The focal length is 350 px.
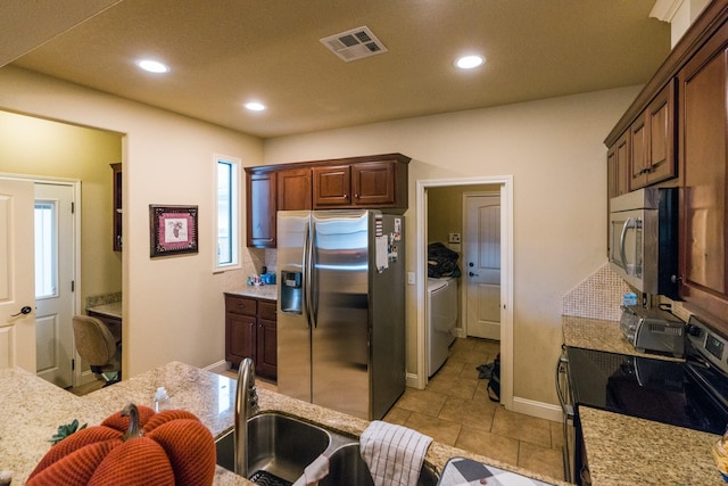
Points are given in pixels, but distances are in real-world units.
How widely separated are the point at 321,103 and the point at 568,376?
107 inches

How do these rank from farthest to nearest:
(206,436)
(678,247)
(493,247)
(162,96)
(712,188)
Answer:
(493,247) → (162,96) → (678,247) → (712,188) → (206,436)

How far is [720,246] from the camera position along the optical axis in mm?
1034

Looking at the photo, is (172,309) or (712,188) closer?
(712,188)

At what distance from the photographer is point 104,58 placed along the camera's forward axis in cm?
222

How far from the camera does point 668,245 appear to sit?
1.39 metres

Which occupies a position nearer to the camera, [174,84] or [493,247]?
[174,84]

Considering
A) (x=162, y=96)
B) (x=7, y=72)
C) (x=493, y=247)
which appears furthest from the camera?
(x=493, y=247)

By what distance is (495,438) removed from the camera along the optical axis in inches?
107

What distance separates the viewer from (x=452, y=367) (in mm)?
4086

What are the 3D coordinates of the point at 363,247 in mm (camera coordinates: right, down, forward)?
(-5, 37, 2809)

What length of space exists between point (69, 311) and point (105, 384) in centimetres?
83

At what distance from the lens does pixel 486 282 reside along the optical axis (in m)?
5.03

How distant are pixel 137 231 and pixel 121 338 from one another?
45.7 inches

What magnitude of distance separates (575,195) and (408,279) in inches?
64.4

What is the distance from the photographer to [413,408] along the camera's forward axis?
318 cm

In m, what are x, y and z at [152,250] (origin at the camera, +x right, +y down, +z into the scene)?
(-1.94, 0.07, 3.21)

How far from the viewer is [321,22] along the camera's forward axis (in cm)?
183

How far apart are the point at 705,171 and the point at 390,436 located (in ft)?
4.35

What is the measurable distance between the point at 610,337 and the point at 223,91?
335 cm

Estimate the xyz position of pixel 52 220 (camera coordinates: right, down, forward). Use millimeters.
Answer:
(-3018, -221, 3375)

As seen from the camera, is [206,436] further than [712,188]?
No

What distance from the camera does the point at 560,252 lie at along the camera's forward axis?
115 inches
